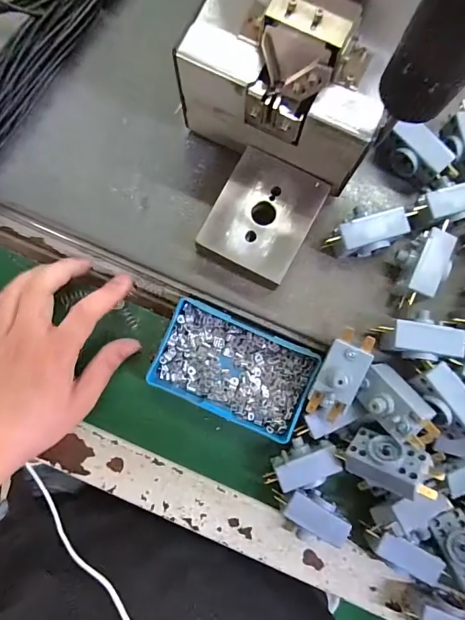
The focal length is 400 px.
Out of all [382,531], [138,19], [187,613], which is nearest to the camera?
[187,613]

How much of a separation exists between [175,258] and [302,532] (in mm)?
225

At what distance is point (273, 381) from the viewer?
1.007ft

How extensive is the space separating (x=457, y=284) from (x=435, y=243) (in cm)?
4.5

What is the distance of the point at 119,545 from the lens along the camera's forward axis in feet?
0.93

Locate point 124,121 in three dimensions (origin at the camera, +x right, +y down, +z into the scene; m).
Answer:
(-0.084, -0.147, 0.309)

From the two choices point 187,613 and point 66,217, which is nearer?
point 187,613

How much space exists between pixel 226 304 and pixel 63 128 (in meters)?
0.18

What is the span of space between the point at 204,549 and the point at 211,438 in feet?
0.26

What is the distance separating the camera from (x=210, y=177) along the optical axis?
0.30 metres

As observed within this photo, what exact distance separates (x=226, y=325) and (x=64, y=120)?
0.659ft

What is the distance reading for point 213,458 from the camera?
1.076 ft

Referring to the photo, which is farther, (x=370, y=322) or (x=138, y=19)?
(x=138, y=19)

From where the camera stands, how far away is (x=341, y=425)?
0.29m

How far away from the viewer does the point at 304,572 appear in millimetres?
300

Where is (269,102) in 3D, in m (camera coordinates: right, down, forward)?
(0.022, -0.122, 0.233)

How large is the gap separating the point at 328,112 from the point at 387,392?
0.18 meters

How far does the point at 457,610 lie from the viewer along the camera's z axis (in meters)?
0.27

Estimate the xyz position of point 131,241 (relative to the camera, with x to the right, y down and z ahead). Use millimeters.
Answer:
(-77, -52, 301)

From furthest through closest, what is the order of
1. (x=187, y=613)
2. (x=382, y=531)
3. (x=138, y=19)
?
(x=138, y=19) → (x=382, y=531) → (x=187, y=613)

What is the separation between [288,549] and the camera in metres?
0.30

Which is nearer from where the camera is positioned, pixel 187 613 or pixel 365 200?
pixel 187 613

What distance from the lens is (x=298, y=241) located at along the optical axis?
274 millimetres
